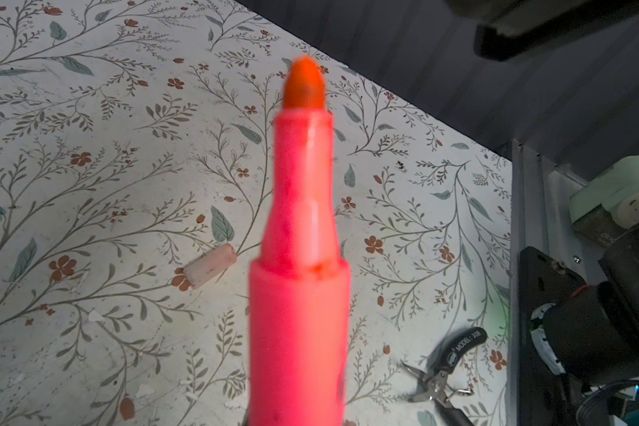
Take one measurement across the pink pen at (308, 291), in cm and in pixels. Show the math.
True size ≈ 1.5 cm
Edge pixels: (249, 291), (348, 292)
Size in the image = √((348 - 249)² + (292 - 291)²) = 99 px
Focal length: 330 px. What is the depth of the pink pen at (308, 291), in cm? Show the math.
Depth = focal length × true size / size in the image = 330 × 1.5 / 99 = 5.0 cm
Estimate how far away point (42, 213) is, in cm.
22.9
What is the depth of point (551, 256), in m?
0.365
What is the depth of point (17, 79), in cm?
28.6
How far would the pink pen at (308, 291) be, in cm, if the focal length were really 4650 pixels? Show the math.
Depth = focal length × true size / size in the image = 4650 × 1.5 / 99 = 70.5 cm
